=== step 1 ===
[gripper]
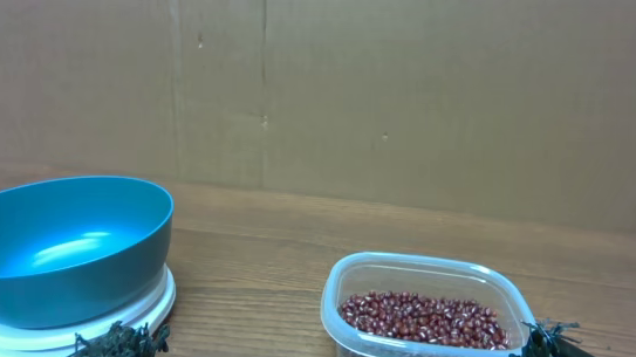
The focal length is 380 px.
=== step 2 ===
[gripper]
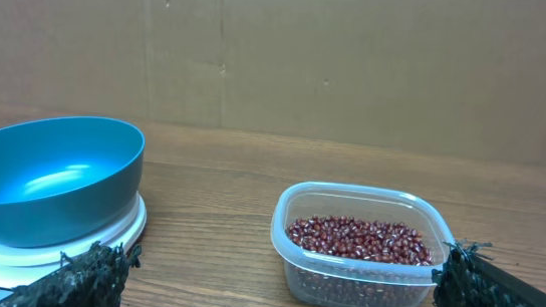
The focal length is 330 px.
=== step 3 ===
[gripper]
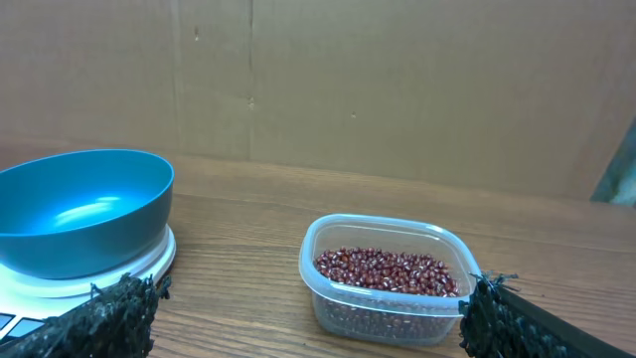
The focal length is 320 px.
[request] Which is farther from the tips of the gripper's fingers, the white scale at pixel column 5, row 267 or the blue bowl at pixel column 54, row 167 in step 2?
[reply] blue bowl
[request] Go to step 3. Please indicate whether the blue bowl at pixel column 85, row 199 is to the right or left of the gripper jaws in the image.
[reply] left
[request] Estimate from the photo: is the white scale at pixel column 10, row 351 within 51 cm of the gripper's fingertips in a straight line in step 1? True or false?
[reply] true
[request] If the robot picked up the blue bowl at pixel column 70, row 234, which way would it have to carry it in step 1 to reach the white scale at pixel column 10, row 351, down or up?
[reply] down
